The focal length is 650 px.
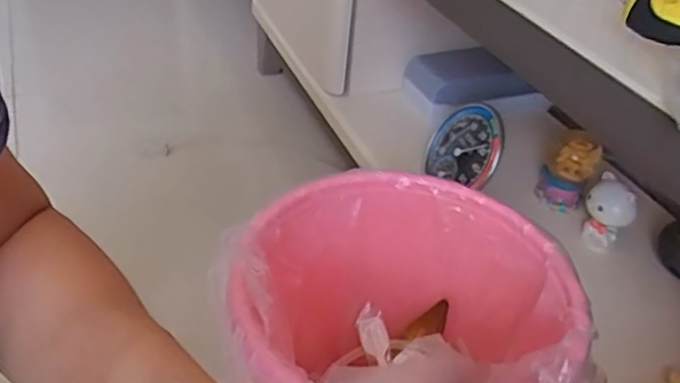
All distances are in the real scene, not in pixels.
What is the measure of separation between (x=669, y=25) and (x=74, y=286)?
15.92 inches

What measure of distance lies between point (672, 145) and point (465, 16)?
254 mm

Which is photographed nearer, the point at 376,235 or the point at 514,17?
the point at 514,17

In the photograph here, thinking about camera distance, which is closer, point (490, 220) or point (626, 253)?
point (490, 220)

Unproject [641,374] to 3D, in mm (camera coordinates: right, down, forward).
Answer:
(292, 177, 631)

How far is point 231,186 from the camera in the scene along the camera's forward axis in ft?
6.888

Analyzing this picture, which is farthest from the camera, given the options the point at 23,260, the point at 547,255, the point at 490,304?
the point at 490,304

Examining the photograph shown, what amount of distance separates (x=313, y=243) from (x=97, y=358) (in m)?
0.309

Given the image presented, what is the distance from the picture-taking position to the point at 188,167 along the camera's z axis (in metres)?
2.176

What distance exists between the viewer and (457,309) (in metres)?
0.606

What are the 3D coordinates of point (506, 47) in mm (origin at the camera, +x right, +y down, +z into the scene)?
(142, -123, 558)

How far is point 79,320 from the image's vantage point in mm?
291

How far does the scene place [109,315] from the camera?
0.944ft

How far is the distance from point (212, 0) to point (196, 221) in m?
0.752

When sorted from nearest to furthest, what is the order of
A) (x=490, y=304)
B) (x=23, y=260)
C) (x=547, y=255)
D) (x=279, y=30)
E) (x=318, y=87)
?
(x=23, y=260) → (x=547, y=255) → (x=490, y=304) → (x=318, y=87) → (x=279, y=30)

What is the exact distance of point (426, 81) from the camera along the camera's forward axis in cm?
92.2

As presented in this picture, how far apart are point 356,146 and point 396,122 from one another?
90 mm

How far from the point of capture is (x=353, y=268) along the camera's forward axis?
0.613 m

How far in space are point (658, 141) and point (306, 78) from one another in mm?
650

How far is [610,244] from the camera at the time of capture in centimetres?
72.8

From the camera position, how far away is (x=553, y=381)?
1.345 feet

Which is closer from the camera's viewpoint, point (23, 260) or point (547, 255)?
point (23, 260)

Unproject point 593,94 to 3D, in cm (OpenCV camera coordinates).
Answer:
(18.3, -7.0, 47.0)
